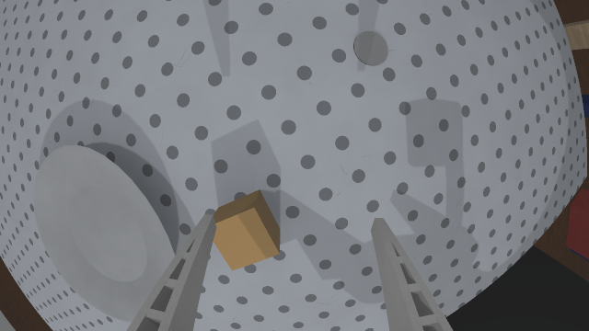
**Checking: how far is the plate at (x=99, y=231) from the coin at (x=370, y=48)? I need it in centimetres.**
24.5

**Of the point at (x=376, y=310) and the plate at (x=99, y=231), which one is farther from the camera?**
point at (x=376, y=310)

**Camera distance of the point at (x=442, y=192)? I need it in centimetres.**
16.4

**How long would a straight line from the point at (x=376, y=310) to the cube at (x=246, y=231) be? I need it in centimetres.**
14.7

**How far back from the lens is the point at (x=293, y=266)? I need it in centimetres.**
17.0

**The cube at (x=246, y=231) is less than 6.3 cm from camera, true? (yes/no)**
No

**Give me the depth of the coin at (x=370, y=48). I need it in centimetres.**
13.9

